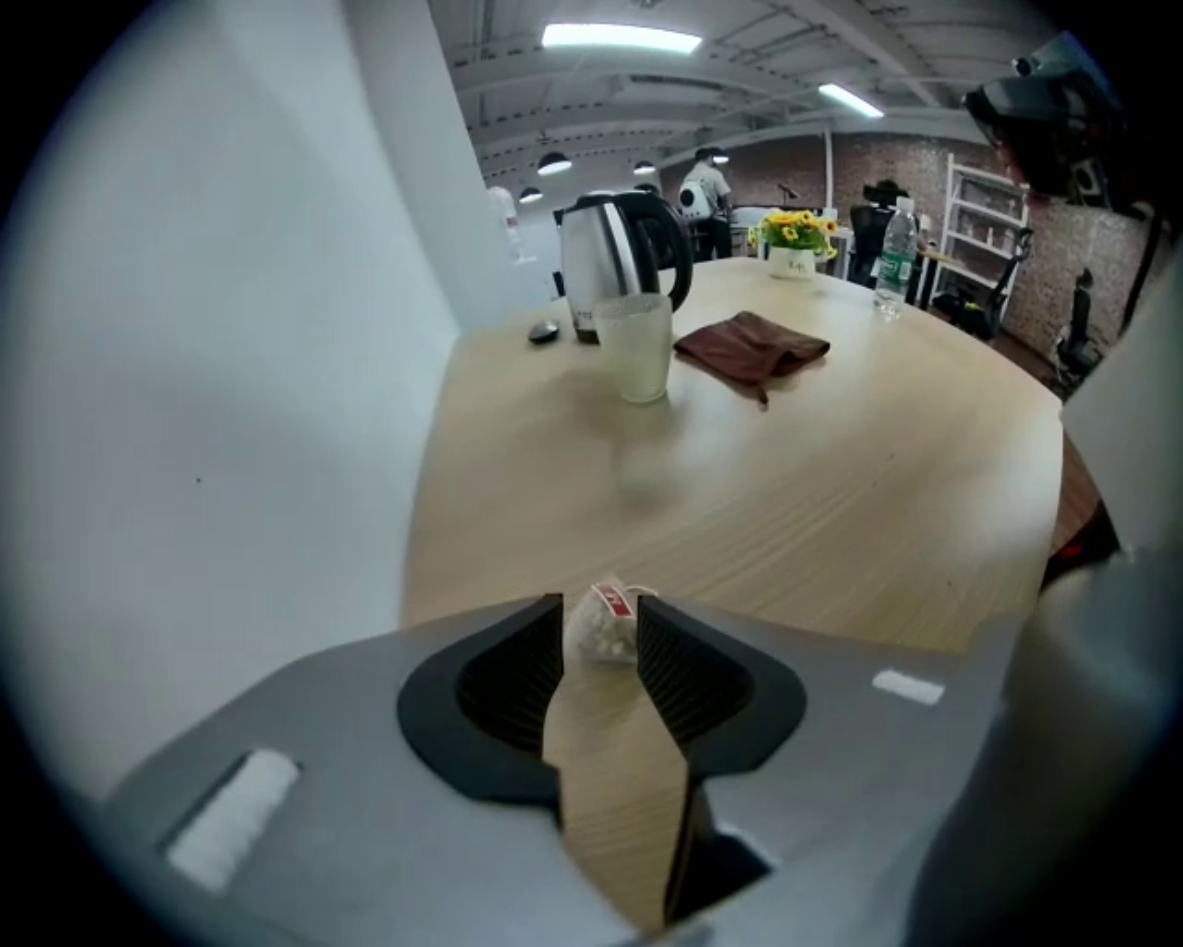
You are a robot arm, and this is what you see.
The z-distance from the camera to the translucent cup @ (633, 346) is 25.4 cm.
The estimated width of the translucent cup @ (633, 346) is 6.8 cm.
